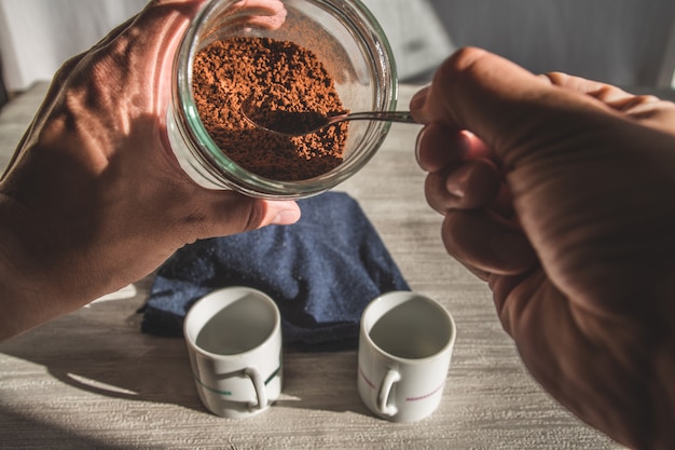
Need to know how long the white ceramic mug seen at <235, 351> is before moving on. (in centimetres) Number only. 7.5
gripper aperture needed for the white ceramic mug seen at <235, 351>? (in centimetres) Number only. 5.3
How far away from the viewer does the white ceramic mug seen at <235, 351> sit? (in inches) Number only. 22.6
